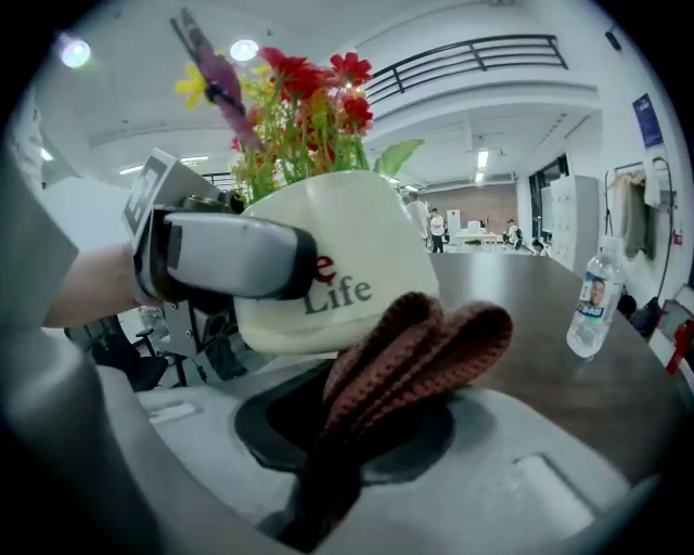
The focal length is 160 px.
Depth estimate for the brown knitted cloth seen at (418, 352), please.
2.3 inches.

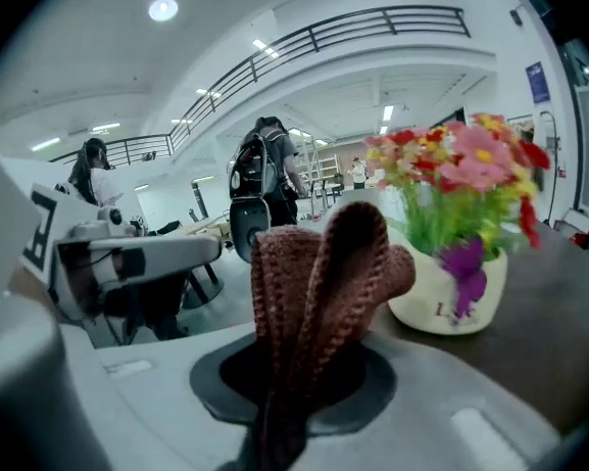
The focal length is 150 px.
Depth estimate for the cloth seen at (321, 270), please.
2.5 inches.

